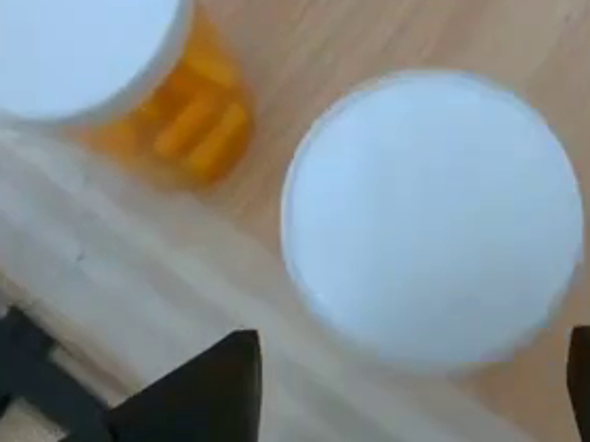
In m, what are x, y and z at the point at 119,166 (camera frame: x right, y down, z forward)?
(-0.042, -0.013, 0.170)

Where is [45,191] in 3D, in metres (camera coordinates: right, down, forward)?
(-0.064, -0.008, 0.184)

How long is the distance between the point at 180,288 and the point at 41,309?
1.45 inches

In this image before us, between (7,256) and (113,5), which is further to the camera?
(7,256)

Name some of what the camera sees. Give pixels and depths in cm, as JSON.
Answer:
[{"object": "white-capped bottle", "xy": [434, 216], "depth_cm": 10.0}]

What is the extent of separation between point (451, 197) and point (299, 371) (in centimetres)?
7.8

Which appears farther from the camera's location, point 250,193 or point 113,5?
point 250,193

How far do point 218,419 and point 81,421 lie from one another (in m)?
0.07

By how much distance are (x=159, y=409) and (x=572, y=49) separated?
0.14 meters

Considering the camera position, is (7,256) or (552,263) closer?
(552,263)

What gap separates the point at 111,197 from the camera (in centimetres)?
18.0

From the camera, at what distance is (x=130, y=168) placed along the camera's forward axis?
0.542ft

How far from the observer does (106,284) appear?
0.579 ft

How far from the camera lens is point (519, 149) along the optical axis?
3.91 inches

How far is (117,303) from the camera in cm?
17.5

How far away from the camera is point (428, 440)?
155 millimetres

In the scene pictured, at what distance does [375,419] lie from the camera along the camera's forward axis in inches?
6.22

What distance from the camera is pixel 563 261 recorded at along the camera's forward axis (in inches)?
3.78
